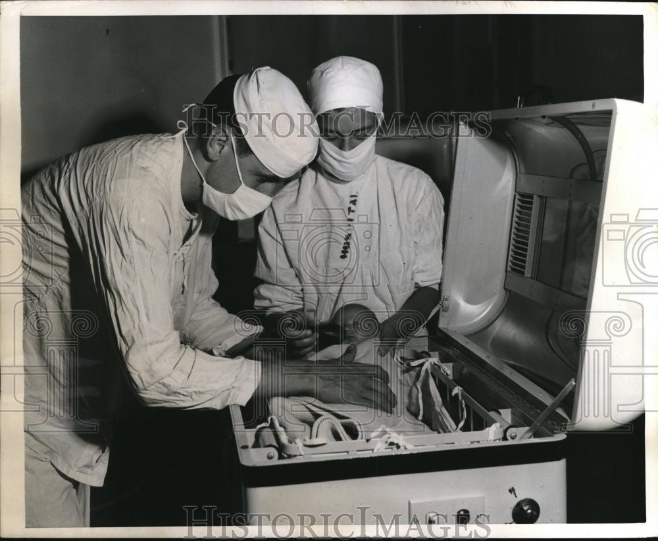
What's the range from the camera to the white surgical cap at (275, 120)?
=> Approximately 159 cm.
